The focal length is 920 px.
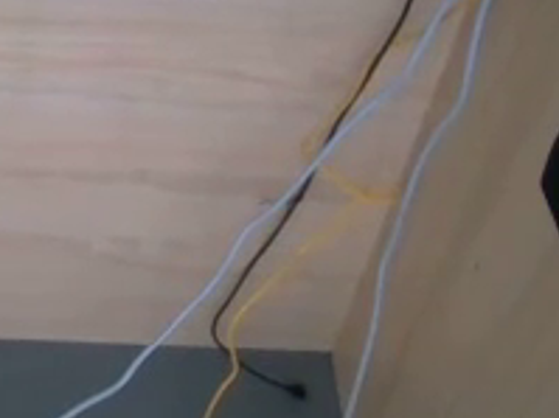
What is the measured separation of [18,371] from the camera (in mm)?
1123

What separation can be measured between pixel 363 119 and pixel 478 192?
15.4 centimetres

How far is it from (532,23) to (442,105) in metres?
0.166

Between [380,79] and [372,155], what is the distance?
0.355ft

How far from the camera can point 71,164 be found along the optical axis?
958 mm

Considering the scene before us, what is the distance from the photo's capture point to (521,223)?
30.68 inches

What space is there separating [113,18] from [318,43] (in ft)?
0.628

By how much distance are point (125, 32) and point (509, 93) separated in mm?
335

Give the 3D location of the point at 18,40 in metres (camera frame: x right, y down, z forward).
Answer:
(-0.242, -0.154, 0.837)

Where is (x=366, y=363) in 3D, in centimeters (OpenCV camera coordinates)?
(9.4, 18.1, 111.2)

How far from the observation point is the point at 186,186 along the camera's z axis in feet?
3.287

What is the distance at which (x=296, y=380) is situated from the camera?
3.942 ft

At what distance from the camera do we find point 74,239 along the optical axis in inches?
41.18

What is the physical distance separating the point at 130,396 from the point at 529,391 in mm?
541

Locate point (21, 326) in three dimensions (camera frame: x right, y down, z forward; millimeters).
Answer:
(-331, 154, 1156)

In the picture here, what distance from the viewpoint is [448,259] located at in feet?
2.970

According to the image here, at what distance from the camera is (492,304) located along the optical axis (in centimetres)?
81.8

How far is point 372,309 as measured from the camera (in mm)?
1099
